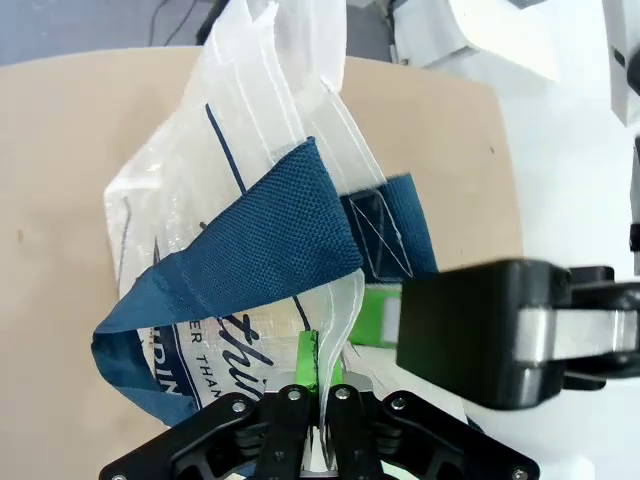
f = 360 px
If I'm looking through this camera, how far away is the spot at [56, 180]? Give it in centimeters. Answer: 28.7
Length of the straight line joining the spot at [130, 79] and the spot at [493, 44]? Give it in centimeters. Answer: 78.2
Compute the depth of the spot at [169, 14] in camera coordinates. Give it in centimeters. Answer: 109.8
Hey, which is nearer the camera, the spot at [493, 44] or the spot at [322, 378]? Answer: spot at [322, 378]
